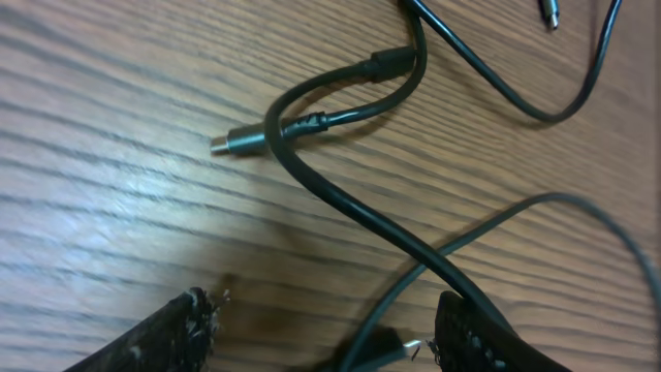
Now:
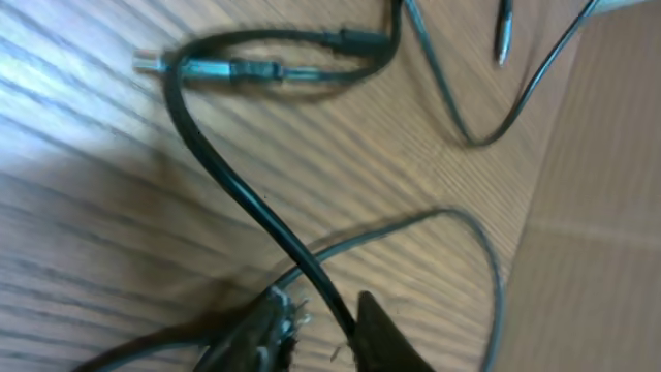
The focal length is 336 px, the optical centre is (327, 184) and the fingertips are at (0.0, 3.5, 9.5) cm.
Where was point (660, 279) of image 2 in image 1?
out of view
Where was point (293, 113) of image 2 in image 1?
[350, 148]
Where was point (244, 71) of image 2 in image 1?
[293, 128]
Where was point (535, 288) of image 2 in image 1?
out of view
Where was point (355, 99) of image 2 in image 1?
[407, 114]
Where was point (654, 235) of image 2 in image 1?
out of view
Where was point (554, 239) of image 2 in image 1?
out of view
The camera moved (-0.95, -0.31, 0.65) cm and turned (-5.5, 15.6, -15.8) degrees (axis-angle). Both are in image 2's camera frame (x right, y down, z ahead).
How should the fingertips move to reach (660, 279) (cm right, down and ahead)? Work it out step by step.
In image 1: out of view, so can't triangulate
Estimated depth: about 19.3 cm
Right of the camera: about 19.3 cm
Down from the camera: about 5.5 cm
Offset = (right, down, depth) - fingertips = (19.3, 5.5, 19.3) - (0.0, 3.5, 9.5) = (19.3, 2.0, 9.8) cm
If I closed now, would that point be between the fingertips? no
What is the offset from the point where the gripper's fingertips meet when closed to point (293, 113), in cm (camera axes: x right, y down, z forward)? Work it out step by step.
In image 1: (350, 148)
Lens distortion: small
Corrected for the turn = (350, 148) rotated by (5.5, -15.6, 15.8) degrees = (272, 109)
Shift in x = 272 - 293 = -21 px
Pixels from centre = 272 - 327 = -55 px
Depth = (focal length * move right - pixels from centre * move ahead) / shift = (336 * (-0.95) - (-55) * 0.65) / (-21) = (-319.2 - (-35.75)) / (-21) = -283.45 / (-21) = 13.5 cm
Right of the camera = (x - centre x) * depth / focal length = (293 - 327) * 13.5 / 336 = -1.4 cm
Down from the camera = (y - centre y) * depth / focal length = (113 - 184) * 13.5 / 336 = -2.9 cm
Offset = (right, down, depth) - fingertips = (-1.4, -2.9, 13.5) - (0.0, 3.5, 9.5) = (-1.4, -6.4, 4.0) cm
If I closed now, would that point be between the fingertips? no
